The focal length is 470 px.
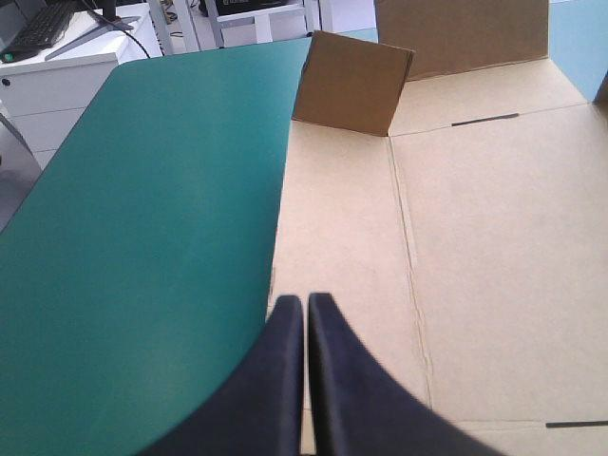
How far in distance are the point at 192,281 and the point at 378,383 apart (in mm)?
305

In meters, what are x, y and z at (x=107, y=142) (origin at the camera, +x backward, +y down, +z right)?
(-0.551, -0.073, -0.224)

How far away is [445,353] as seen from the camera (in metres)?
0.29

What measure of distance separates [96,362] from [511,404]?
0.851ft

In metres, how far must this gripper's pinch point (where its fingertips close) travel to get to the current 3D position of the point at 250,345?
0.21

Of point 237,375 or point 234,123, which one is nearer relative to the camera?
point 237,375

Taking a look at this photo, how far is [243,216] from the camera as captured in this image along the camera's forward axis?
1.371ft

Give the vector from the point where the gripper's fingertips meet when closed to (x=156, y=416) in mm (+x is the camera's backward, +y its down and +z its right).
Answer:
(-165, 96, -88)

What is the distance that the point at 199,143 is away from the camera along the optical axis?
0.52 metres

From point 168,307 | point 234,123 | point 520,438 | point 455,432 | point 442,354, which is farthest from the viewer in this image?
point 234,123

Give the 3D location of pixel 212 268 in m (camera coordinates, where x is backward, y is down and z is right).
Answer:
(-0.373, 0.051, -0.070)

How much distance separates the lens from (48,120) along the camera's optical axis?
1850mm

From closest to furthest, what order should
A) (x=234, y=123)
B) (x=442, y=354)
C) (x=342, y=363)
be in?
(x=342, y=363) → (x=442, y=354) → (x=234, y=123)

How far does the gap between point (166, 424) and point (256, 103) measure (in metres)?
0.40

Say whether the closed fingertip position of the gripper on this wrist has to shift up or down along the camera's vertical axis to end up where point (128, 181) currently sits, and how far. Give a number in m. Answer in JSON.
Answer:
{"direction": "up", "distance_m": 0.055}

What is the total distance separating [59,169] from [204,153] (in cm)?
16.1

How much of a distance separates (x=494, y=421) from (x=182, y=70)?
0.60m

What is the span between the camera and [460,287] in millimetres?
321

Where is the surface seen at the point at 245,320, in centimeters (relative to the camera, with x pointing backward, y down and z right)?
(-33.0, 8.2, -3.8)

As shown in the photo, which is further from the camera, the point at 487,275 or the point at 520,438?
the point at 487,275

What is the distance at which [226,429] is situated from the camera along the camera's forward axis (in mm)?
64

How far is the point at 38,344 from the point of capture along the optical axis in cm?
33.7

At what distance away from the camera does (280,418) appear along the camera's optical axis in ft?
0.22

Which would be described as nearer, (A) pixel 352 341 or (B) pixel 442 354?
(A) pixel 352 341

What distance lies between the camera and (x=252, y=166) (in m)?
0.48

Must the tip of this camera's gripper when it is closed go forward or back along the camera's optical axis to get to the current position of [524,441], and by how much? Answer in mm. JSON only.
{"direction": "forward", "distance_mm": 125}

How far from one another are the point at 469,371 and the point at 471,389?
10mm
